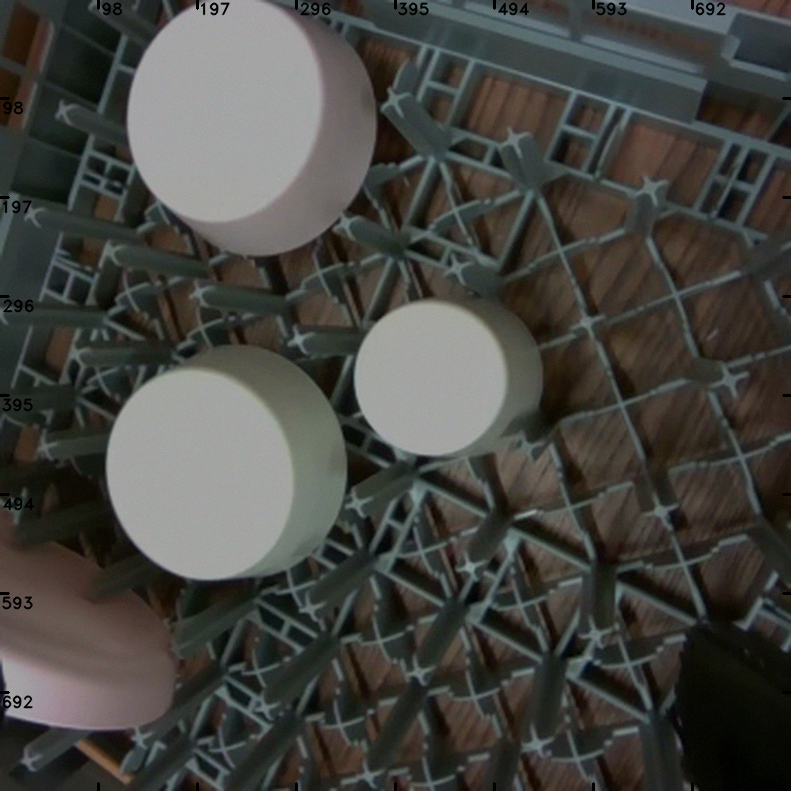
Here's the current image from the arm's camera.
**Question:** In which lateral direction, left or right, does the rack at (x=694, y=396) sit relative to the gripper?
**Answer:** The rack at (x=694, y=396)? right.

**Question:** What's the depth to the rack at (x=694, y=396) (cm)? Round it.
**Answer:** 33 cm from the camera.

